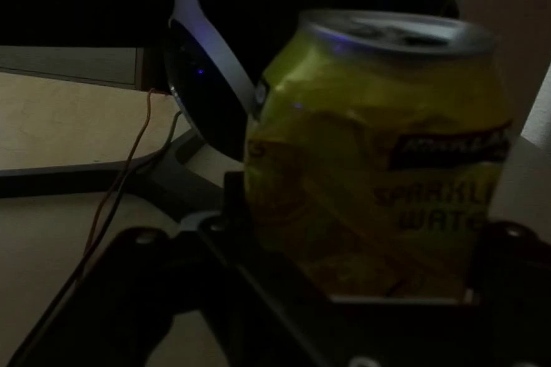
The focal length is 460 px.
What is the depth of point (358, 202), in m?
0.128
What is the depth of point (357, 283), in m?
0.139
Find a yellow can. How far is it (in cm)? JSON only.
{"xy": [373, 130], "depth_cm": 11.6}
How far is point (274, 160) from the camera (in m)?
0.129
